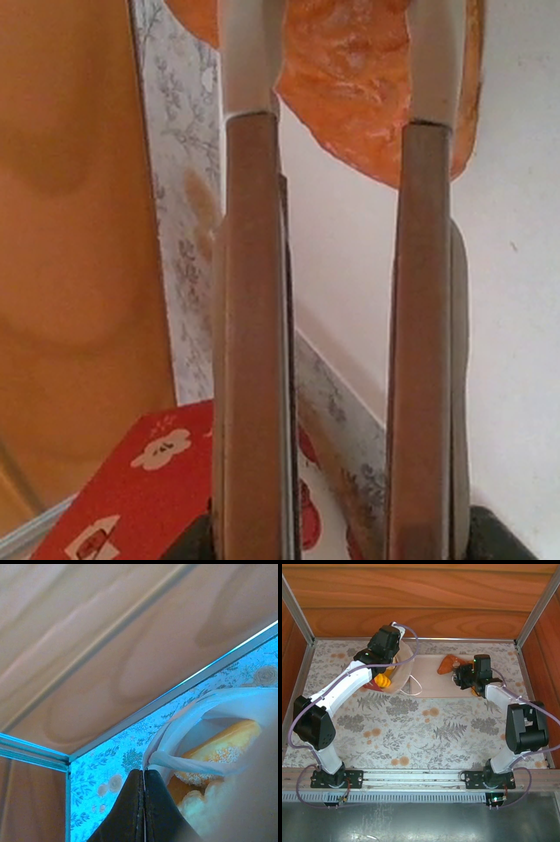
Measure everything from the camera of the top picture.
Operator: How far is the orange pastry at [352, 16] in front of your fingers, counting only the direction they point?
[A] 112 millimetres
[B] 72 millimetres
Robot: B
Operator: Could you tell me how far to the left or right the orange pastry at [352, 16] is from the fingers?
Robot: right: 3 millimetres
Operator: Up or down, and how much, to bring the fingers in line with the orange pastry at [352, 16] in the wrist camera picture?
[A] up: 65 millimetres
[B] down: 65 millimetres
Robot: A
